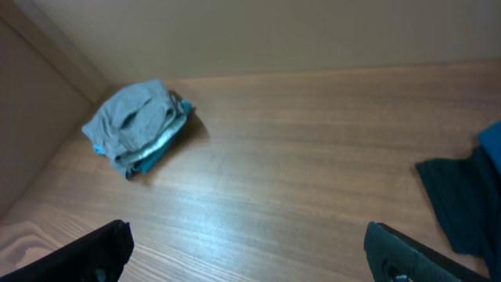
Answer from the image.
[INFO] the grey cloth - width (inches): 8.2
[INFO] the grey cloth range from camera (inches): 26.1
